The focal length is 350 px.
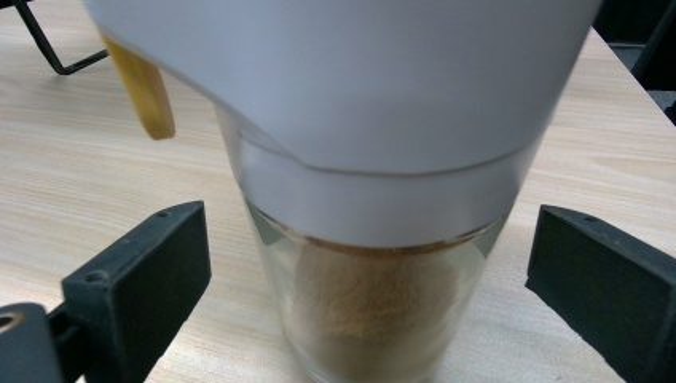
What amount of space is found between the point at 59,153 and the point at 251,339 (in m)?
0.234

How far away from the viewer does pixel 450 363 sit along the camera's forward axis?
144 millimetres

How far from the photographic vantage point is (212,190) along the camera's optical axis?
23.1 centimetres

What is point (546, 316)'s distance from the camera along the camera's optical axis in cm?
15.7

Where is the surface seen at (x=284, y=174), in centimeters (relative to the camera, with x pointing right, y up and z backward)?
(-0.9, 0.3, -6.2)

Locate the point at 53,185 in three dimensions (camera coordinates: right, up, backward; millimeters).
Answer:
(-199, 4, -241)

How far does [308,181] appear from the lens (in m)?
0.061

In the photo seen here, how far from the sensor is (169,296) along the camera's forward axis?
7.2cm

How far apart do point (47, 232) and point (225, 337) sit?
14.1 centimetres

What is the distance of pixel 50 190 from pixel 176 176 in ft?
0.279

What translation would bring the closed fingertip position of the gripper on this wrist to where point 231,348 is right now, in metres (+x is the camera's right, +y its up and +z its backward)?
(-0.055, -0.063, -0.040)

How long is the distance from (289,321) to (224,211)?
12.5cm

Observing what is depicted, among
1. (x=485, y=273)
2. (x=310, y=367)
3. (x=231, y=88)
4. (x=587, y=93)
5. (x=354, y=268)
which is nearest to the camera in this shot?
(x=231, y=88)

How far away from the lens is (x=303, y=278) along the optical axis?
0.083m

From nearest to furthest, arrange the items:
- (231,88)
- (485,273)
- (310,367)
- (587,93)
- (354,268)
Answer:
1. (231,88)
2. (354,268)
3. (310,367)
4. (485,273)
5. (587,93)

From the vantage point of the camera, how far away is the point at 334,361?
0.359ft

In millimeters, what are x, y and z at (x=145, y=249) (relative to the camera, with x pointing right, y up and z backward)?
(-36, -11, -65)

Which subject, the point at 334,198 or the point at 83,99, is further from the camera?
the point at 83,99

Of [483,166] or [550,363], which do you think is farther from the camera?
[550,363]

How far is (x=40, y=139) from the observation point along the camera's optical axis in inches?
11.32

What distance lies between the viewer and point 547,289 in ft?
0.284

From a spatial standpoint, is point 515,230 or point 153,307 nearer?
point 153,307

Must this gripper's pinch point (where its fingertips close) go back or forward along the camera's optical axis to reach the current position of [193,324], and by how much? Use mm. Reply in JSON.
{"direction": "forward", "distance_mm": 48}

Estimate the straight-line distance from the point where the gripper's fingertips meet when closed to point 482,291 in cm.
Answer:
9.5

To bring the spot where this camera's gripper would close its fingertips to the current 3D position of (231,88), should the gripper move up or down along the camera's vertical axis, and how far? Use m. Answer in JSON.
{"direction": "up", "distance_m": 0.022}

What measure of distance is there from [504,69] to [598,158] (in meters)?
0.249
